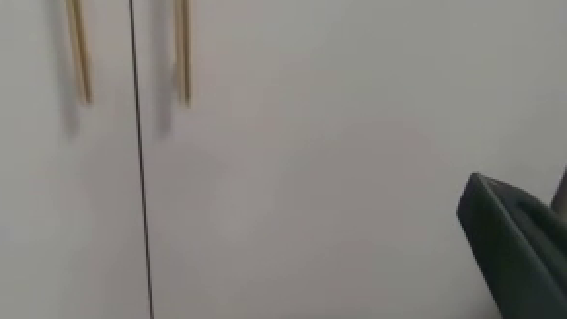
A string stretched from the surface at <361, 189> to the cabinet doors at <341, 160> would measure 42 millimeters.
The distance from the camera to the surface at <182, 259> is 651 millimeters.
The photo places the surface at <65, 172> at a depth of 569 millimeters.
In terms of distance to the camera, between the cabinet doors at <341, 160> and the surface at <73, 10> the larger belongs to the cabinet doors at <341, 160>.
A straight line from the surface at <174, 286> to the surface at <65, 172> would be 184 millimeters long.
